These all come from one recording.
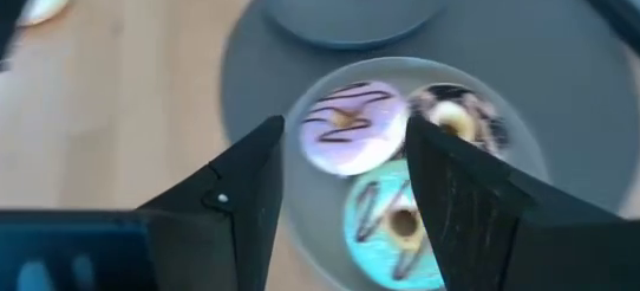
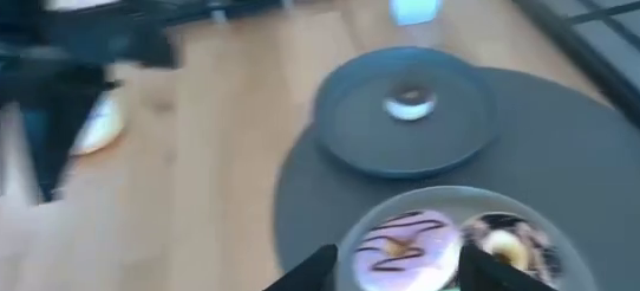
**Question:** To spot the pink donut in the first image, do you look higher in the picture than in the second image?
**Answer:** yes

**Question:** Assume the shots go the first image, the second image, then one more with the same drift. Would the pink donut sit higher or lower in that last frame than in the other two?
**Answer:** lower

